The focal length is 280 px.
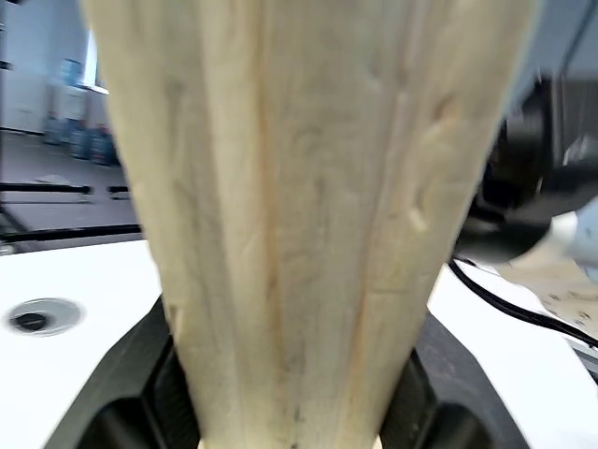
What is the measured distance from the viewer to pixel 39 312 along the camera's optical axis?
25.7 cm

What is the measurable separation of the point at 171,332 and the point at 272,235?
33 millimetres

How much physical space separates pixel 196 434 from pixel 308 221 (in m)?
0.06

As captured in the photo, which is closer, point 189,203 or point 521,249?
point 189,203

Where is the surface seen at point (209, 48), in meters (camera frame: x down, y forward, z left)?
(-0.026, 0.038, 0.012)

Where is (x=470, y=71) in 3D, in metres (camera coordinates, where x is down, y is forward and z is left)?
(-0.025, 0.040, -0.024)

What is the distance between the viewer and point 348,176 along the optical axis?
0.04m

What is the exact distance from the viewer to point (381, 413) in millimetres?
63

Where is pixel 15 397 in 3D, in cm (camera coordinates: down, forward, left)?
(10.1, 18.5, 19.0)

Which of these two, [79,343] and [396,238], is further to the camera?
[79,343]

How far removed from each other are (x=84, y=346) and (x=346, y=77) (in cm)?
29.7

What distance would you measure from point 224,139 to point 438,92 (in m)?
0.03

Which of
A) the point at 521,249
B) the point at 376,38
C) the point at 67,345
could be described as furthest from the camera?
the point at 67,345

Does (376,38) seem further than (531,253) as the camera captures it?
No

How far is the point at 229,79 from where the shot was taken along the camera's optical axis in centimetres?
3.9

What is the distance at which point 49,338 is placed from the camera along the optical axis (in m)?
0.24

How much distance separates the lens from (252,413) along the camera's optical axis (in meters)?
0.06

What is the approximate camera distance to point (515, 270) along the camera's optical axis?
18.2cm

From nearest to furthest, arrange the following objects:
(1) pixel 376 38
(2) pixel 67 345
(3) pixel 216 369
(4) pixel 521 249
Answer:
(1) pixel 376 38, (3) pixel 216 369, (4) pixel 521 249, (2) pixel 67 345

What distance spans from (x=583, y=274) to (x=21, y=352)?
0.40 metres

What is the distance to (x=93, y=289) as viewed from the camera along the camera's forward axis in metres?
0.31

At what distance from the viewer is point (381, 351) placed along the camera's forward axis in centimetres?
5.7

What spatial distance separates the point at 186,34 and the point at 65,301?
33.5 centimetres
